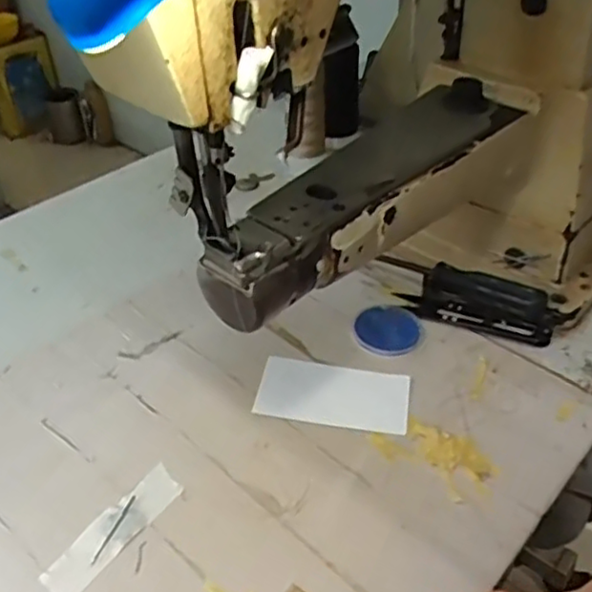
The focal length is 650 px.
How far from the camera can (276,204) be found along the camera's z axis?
33.8 centimetres

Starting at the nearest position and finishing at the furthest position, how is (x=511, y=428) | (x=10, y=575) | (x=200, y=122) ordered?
(x=200, y=122) < (x=10, y=575) < (x=511, y=428)

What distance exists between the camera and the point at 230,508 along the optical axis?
0.370 m

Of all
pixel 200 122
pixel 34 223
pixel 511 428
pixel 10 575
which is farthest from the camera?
pixel 34 223

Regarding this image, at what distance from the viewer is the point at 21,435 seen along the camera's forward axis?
402 mm

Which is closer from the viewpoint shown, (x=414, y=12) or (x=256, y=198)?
(x=414, y=12)

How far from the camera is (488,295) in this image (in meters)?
0.479

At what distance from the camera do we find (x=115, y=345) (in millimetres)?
457

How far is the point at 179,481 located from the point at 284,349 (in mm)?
120

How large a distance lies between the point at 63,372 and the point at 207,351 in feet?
0.315

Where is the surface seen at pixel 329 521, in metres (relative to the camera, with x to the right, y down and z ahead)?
(0.019, 0.127, 0.365)

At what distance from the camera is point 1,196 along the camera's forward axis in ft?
5.354

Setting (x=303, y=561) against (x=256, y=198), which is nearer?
(x=303, y=561)

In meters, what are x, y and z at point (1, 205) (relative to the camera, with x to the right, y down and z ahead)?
(-0.739, -0.226, 1.654)

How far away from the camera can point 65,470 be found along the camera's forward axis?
38.5cm

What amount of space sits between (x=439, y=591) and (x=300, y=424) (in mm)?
127

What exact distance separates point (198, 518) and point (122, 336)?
0.153 metres

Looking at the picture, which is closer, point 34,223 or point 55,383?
point 55,383

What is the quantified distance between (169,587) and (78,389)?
0.491 feet

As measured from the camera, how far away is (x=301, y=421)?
0.415 metres

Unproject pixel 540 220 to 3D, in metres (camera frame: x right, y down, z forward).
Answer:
(0.179, -0.055, 0.471)

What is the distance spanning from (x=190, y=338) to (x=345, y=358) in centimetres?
11.0

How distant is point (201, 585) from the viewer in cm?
33.8
